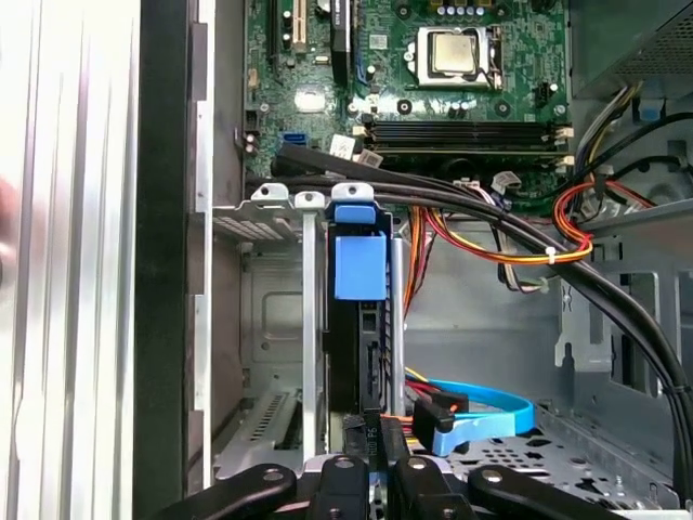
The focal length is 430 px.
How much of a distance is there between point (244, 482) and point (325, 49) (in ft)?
1.020

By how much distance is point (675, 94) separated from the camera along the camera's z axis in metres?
0.327

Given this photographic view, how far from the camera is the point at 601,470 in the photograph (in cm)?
22.1

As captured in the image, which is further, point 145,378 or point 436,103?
point 436,103

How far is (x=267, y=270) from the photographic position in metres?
0.329

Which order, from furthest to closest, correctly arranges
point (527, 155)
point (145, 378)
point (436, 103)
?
point (436, 103) → point (527, 155) → point (145, 378)

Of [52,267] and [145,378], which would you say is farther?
[52,267]

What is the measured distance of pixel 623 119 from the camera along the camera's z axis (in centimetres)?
33.0

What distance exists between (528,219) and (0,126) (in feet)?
1.378

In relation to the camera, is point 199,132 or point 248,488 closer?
point 248,488

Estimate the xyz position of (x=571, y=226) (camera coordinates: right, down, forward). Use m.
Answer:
(0.146, -0.025, 0.276)

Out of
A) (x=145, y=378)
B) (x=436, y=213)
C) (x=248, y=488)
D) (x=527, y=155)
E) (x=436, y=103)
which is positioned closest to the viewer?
(x=248, y=488)

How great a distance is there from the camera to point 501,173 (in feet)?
0.985

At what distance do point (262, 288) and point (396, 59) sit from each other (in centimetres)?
20.3

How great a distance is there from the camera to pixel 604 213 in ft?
0.992

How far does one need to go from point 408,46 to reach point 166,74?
22.0 cm

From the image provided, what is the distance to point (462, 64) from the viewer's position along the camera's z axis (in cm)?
31.7

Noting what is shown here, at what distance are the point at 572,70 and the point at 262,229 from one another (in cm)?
27.5

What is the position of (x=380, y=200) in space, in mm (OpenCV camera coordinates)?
(19, -37, 247)

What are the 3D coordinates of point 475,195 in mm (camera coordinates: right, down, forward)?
(86, -47, 285)

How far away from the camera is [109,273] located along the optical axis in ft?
1.088

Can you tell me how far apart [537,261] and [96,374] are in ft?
1.065

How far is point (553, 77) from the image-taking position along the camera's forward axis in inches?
12.78
